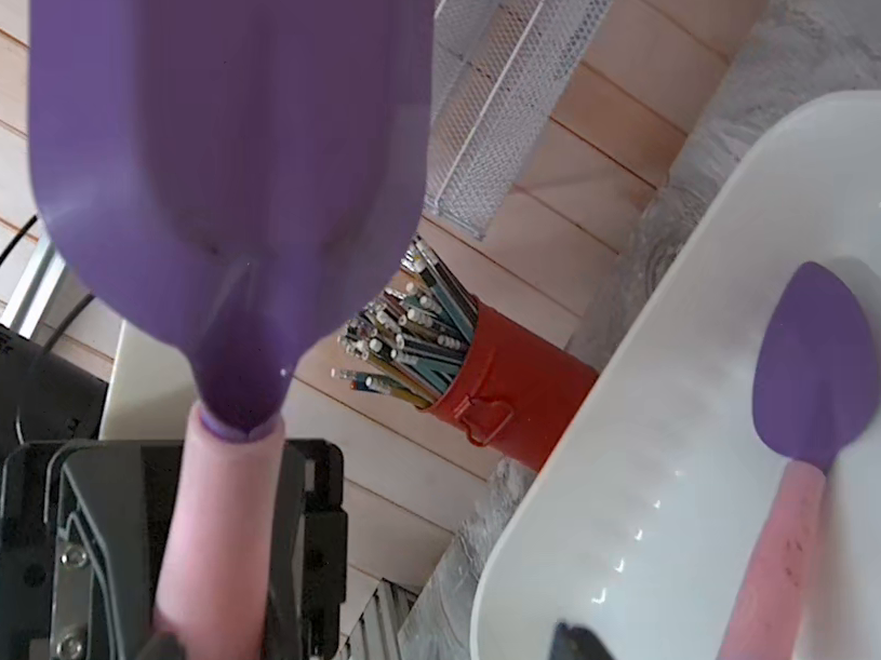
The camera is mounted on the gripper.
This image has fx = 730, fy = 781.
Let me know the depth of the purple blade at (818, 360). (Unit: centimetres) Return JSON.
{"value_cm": 35.8}
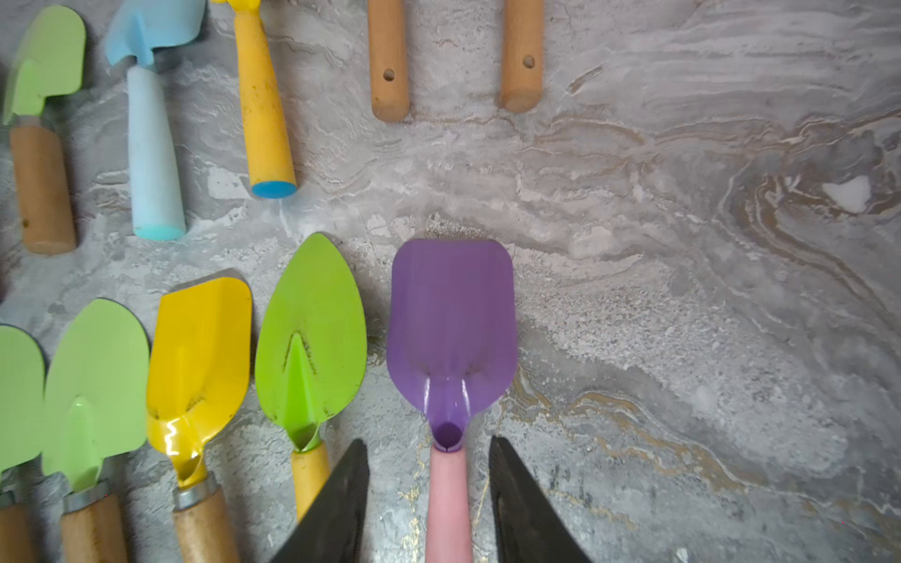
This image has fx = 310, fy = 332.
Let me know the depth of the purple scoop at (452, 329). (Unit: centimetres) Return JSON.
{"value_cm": 16.5}
